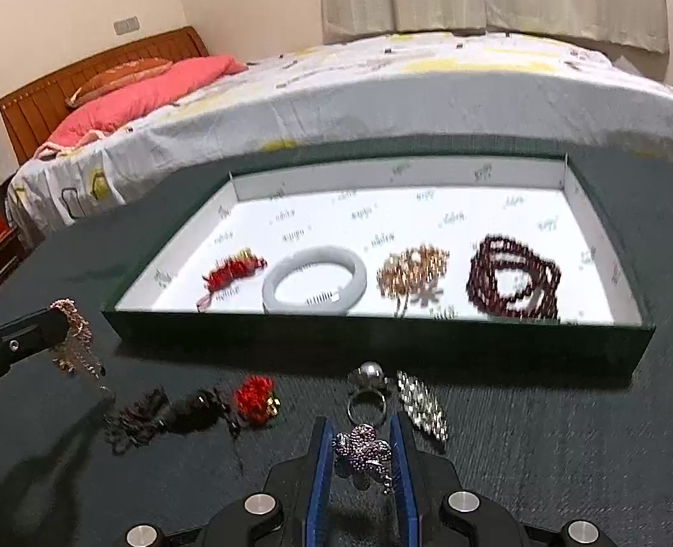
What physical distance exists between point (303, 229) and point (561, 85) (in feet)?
1.365

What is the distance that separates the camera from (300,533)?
0.063 meters

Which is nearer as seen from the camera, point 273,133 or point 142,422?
point 142,422

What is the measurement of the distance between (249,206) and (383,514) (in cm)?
32.1

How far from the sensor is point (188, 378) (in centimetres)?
21.5

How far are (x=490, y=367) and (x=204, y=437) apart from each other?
0.482ft

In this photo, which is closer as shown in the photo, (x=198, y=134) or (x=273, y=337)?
(x=273, y=337)

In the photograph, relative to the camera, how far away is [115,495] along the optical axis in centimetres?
15.7

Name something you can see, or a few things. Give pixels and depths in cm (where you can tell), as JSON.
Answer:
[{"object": "pearl ring", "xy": [368, 392]}, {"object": "dark red bead bracelet", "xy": [517, 277]}, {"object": "white-lined tray", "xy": [376, 332], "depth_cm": 17.5}, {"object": "crystal brooch", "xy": [422, 405], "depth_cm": 15.9}, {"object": "bed", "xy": [389, 89], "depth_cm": 53.7}, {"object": "chain", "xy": [74, 344]}]

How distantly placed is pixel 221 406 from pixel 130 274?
0.145 metres

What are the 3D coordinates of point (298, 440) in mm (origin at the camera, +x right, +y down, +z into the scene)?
(-19, 76, 168)

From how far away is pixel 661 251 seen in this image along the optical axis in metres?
0.218

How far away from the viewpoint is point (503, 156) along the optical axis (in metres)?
0.305

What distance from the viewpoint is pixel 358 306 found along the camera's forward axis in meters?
0.231

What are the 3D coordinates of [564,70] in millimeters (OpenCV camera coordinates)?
(346, -338, 482)

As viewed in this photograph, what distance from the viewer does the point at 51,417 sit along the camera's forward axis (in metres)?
0.213

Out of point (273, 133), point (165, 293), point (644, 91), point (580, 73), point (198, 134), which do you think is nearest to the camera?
point (165, 293)

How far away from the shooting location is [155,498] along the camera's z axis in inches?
6.07
